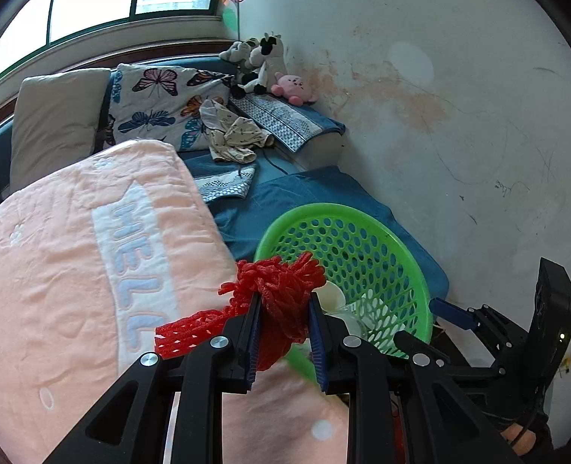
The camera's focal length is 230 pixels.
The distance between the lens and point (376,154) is eighty-seven centimetres.
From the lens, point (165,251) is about twenty-five centimetres away.
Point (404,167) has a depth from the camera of seventy-nine centimetres.
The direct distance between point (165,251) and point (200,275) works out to six centimetres.
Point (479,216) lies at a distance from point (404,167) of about thirty-five centimetres.
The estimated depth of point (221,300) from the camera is twenty-two centimetres.
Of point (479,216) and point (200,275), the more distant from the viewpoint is point (479,216).
